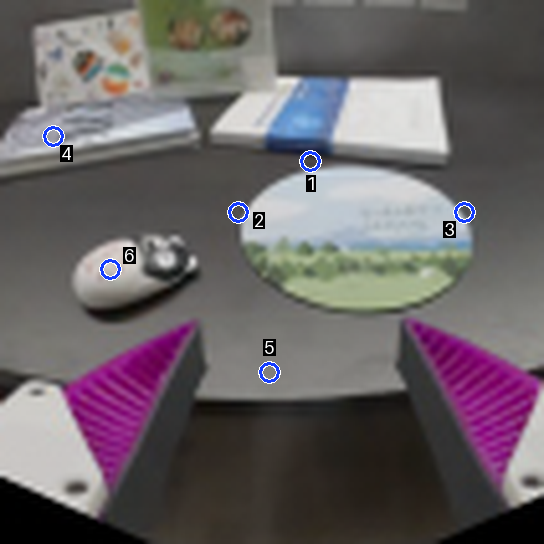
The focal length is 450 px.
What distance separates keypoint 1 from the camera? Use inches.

20.7

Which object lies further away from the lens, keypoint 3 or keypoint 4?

keypoint 4

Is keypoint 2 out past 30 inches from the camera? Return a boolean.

false

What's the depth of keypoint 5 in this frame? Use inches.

11.9

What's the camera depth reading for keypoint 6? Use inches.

13.2

